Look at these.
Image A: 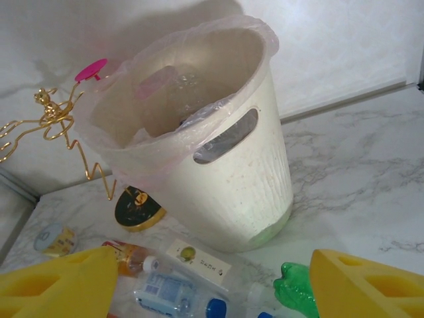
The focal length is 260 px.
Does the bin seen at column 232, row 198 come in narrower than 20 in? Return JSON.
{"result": true}
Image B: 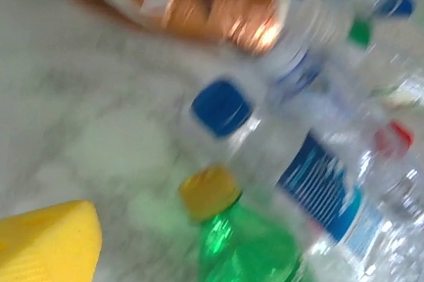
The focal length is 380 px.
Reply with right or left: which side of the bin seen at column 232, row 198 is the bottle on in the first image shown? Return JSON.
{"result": "left"}
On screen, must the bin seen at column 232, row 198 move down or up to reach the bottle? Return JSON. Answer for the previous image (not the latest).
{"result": "down"}
